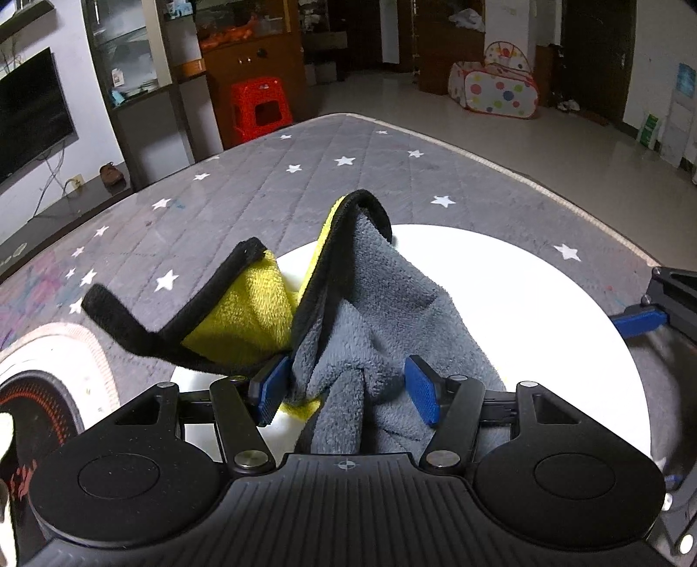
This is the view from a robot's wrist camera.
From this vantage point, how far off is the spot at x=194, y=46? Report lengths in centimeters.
144.0cm.
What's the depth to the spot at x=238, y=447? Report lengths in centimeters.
6.4cm.
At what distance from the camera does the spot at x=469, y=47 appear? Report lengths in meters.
2.860m.
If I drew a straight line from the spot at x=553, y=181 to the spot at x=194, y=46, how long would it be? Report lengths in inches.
94.7in.
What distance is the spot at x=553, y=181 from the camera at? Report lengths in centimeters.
169.1cm.
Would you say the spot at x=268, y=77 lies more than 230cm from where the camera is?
No.
